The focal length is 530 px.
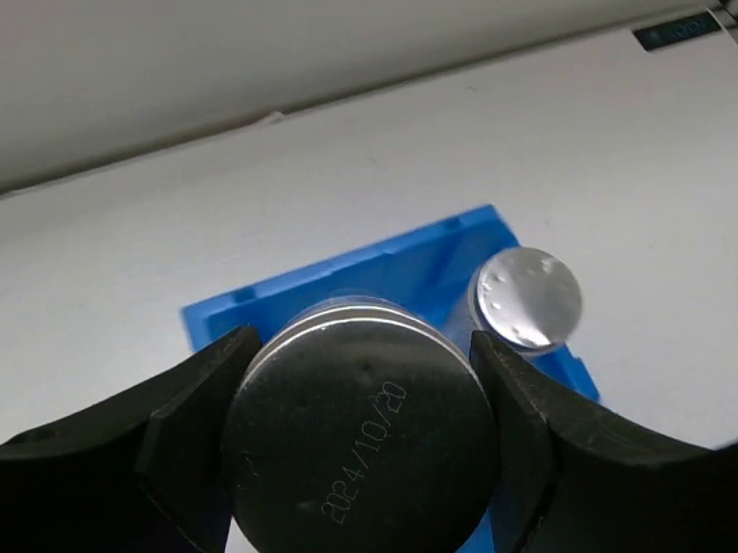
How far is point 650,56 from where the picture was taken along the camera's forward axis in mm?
565

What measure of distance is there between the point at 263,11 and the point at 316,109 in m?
0.116

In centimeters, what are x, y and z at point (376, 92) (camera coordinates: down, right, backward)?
(-17.8, 0.7, -51.8)

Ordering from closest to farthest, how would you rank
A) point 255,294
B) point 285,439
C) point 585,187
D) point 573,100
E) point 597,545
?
point 597,545 < point 285,439 < point 255,294 < point 585,187 < point 573,100

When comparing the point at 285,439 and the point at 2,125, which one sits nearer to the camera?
the point at 285,439

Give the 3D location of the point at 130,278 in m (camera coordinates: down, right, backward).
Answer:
(0.002, -0.188, -0.425)

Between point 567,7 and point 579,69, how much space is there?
0.063 metres

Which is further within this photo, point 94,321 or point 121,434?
point 94,321

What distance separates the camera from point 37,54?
360 mm

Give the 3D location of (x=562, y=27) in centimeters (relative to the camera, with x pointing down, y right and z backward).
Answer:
(-26.6, 20.7, -56.2)

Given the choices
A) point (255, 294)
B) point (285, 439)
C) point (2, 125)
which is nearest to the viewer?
point (285, 439)

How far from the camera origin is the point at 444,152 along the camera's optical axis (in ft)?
1.622

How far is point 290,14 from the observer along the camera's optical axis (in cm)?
41.1

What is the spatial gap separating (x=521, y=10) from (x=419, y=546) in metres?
0.534

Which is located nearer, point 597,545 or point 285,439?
point 597,545

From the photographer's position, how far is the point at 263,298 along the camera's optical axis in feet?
1.028

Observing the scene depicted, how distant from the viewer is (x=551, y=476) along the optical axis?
7.6 cm

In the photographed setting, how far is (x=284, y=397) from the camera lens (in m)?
0.102

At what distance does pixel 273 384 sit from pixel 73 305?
375mm

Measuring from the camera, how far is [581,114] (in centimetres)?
52.5

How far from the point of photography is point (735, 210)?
1.633 ft

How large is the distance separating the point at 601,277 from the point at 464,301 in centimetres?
21.7

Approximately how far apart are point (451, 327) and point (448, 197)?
0.562ft
